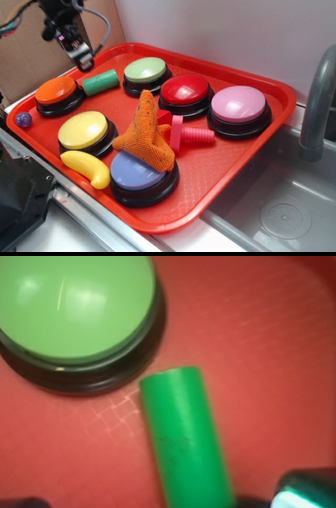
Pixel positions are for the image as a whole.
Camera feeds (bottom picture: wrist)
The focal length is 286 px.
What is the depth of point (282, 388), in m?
0.160
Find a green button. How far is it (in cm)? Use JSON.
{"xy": [70, 289], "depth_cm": 11.3}
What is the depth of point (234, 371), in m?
0.157
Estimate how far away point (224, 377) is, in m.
0.156
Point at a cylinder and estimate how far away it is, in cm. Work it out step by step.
Pixel: (186, 443)
Edges: (155, 453), (216, 436)
Span in pixels = sqrt((216 - 155)^2 + (453 - 436)^2) = 63 px
Physical span: about 2.7 cm
Depth = focal length * physical span / span in pixels = 286 * 2.7 / 63 = 12.3 cm
